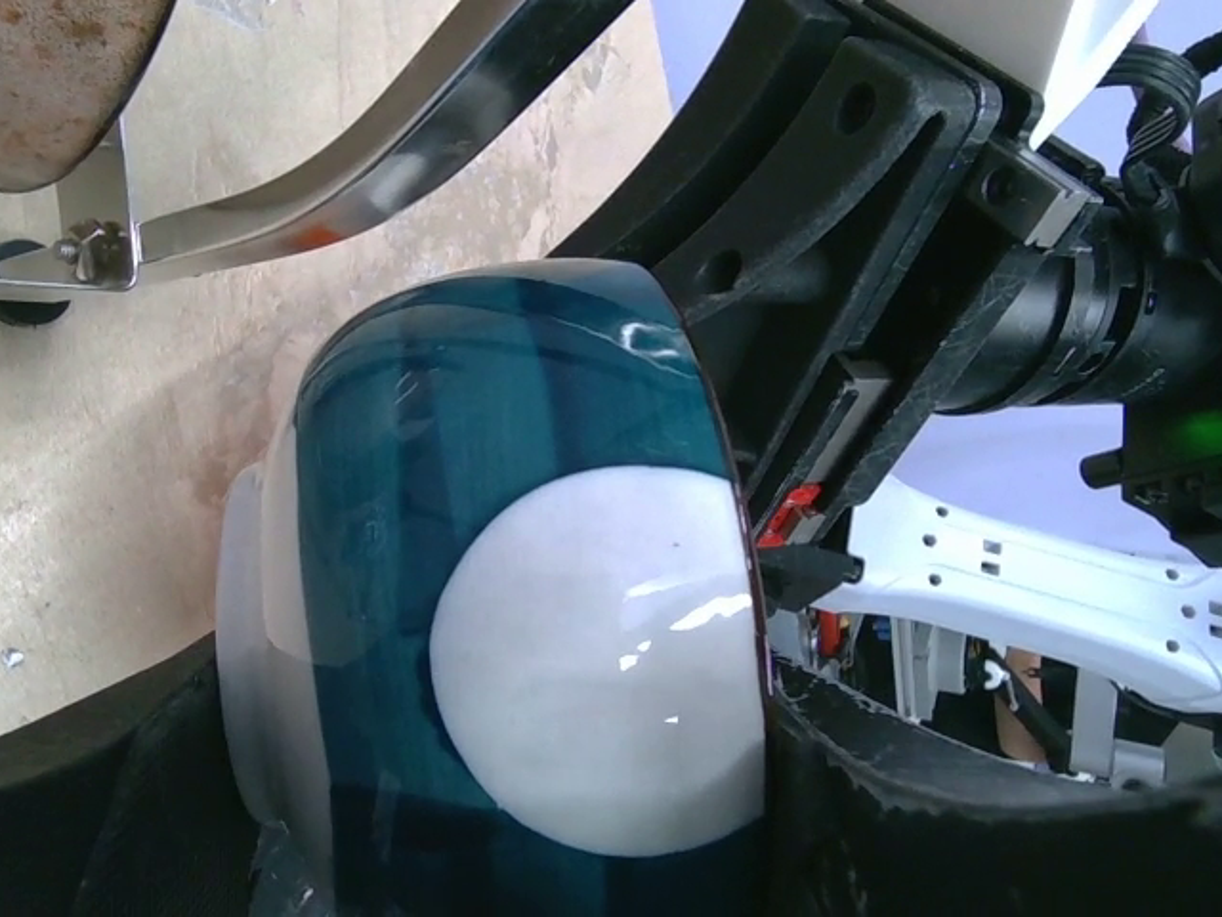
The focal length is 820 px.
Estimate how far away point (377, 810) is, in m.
0.084
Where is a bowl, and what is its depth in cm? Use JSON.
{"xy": [516, 575], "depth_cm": 8.5}
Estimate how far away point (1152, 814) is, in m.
0.040
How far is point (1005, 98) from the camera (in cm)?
13.4
